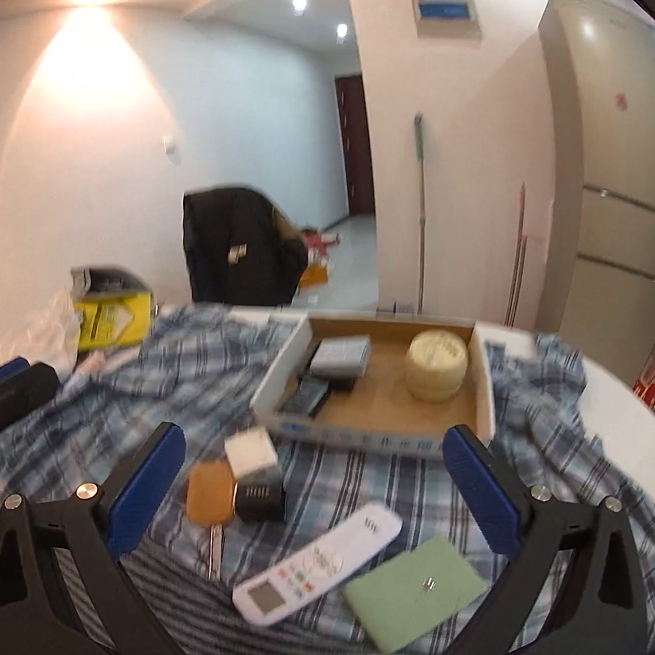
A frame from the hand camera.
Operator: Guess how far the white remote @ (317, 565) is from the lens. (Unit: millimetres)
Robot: 187 millimetres.
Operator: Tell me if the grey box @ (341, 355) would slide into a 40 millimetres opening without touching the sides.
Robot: No.
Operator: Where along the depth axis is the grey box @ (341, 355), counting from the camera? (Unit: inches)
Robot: 14.3 inches.
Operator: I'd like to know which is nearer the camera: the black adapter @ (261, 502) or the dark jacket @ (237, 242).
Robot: The black adapter.
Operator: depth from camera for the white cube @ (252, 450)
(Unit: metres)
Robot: 0.286 metres.
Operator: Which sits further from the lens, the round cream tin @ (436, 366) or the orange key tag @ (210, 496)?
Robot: The round cream tin.
